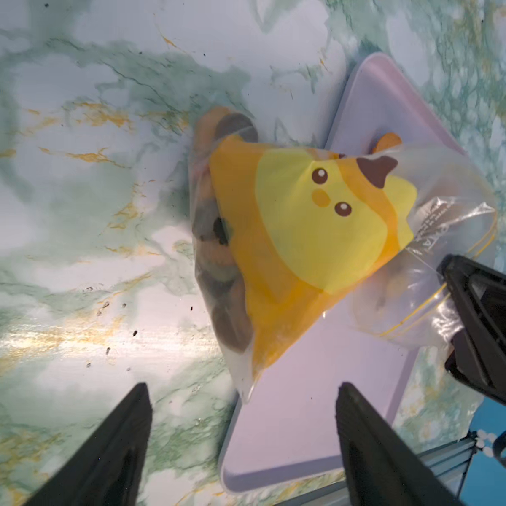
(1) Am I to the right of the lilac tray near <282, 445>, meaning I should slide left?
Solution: no
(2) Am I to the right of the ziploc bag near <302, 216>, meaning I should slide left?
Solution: no
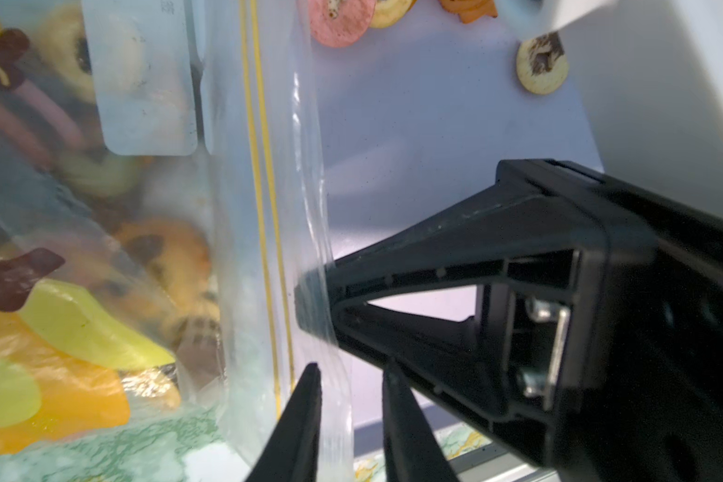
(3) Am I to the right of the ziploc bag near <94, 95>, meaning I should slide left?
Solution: yes
